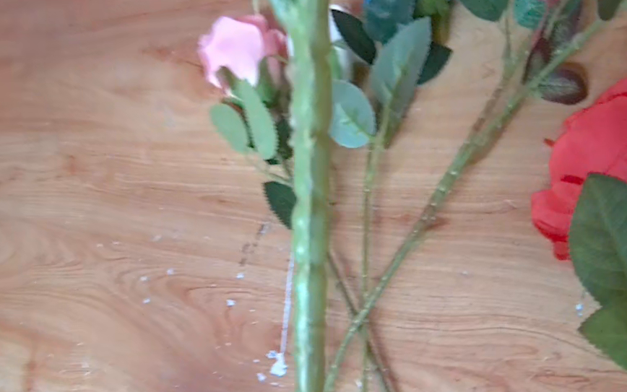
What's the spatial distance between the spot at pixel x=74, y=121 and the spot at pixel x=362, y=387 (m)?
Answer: 0.383
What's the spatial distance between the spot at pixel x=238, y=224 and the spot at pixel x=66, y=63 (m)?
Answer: 0.307
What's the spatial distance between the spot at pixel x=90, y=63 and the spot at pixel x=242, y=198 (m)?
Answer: 0.258
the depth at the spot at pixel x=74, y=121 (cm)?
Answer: 48.7
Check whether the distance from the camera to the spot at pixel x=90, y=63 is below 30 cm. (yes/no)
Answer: No
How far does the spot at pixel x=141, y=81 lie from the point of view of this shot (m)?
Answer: 0.458
